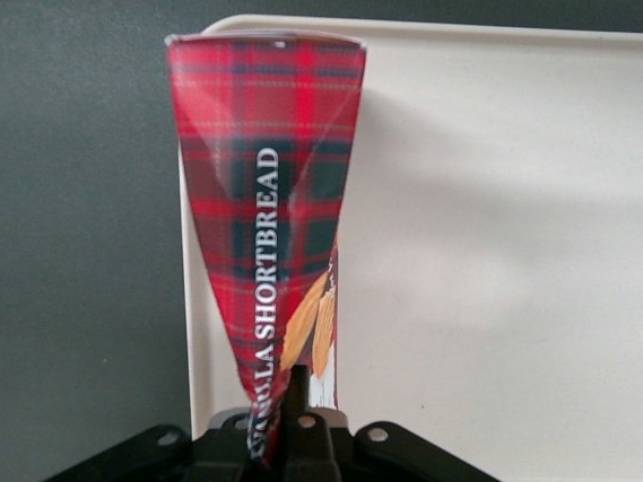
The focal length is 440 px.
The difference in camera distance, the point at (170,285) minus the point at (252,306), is 6 in.
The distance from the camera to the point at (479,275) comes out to 9 in.
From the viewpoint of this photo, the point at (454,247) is 9 in away.
